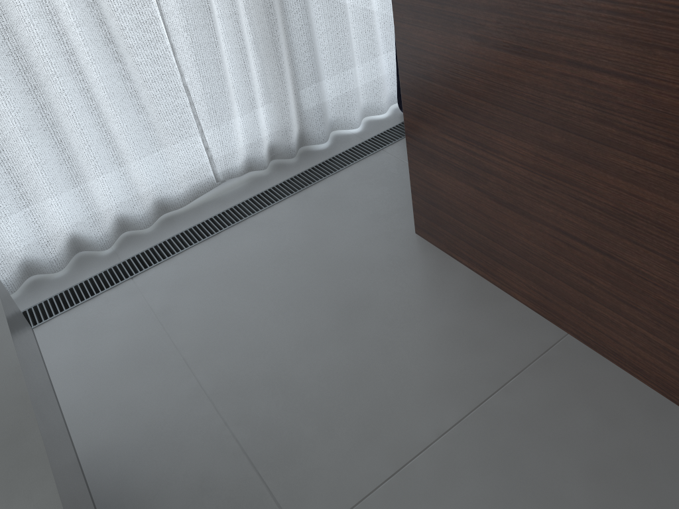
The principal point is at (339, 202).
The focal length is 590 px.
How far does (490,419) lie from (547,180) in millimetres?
547

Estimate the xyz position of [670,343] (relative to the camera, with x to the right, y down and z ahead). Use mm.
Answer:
(682, 292, 1208)

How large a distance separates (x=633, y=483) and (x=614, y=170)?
62 centimetres

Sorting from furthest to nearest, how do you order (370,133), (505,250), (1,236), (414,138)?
(370,133), (1,236), (414,138), (505,250)

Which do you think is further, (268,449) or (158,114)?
(158,114)

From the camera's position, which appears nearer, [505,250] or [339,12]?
[505,250]

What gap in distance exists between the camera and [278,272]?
1.83 meters

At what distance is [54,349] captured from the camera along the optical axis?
1.70 m

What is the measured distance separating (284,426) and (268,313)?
384 mm

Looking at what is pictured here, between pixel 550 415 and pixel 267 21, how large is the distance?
1530 mm

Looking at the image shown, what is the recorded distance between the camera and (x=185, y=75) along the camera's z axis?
6.54ft

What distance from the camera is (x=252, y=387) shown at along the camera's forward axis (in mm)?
1483

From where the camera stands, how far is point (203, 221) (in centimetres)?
212

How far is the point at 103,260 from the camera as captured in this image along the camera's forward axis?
2.02 m

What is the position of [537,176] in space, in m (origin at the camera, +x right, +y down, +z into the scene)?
(0.44, -0.06, 1.31)

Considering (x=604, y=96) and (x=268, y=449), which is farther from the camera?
(x=268, y=449)

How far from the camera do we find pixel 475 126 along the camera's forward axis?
1.41 metres

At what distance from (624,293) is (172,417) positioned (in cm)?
109

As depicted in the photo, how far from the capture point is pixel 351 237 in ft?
6.28

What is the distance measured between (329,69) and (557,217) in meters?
1.30

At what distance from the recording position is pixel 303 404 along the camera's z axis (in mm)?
1418

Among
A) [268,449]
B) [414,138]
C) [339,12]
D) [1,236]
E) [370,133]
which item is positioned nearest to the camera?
[268,449]

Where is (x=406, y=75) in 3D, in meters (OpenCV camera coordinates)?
(0.18, -0.33, 1.54)
